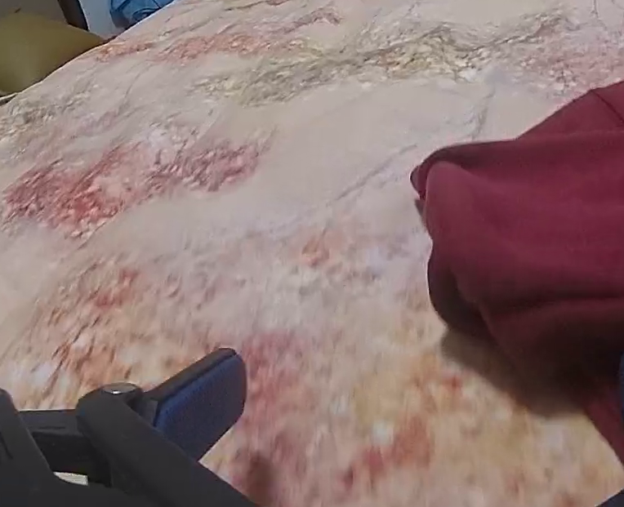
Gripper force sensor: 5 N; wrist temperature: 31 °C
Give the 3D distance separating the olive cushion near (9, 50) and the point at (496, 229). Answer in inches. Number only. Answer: 62.6
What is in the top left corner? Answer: An olive-coloured cushion
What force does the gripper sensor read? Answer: The gripper force sensor reads 5 N.
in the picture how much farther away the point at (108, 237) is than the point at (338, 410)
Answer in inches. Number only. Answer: 5.8
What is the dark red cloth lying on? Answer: The dark red cloth is lying on a patterned bedspread.
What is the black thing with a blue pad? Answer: It is part of the robot's gripper, likely one of its fingers.
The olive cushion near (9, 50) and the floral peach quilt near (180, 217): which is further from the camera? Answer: olive cushion
